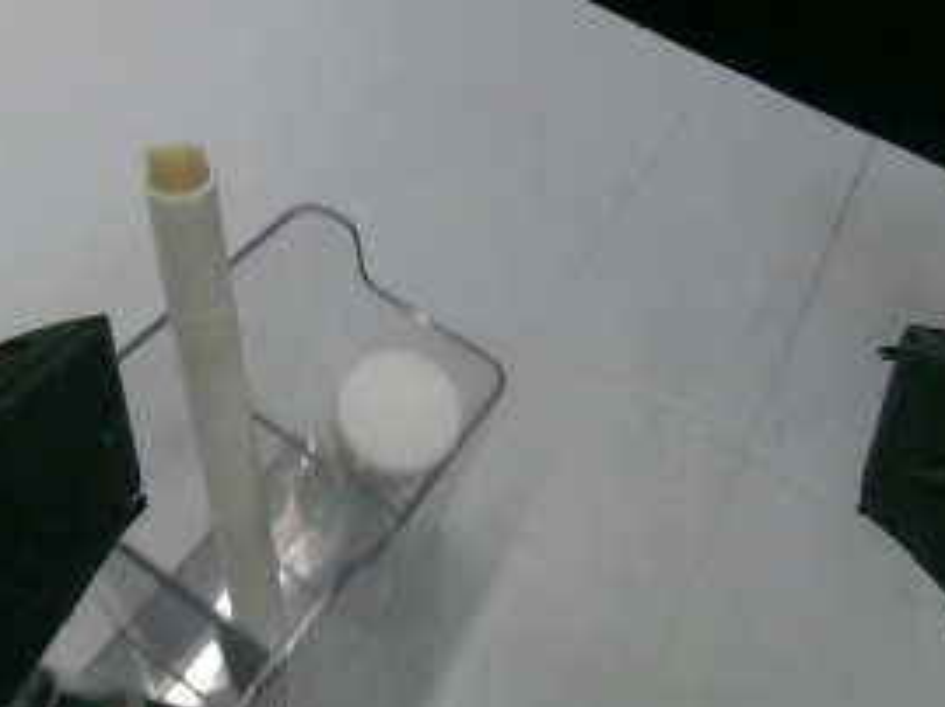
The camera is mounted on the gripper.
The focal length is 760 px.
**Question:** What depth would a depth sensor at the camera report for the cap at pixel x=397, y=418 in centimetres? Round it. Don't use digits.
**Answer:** fifteen centimetres

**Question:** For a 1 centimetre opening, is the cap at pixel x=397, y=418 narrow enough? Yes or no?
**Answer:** no

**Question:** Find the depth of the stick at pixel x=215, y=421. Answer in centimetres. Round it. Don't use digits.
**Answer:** sixteen centimetres

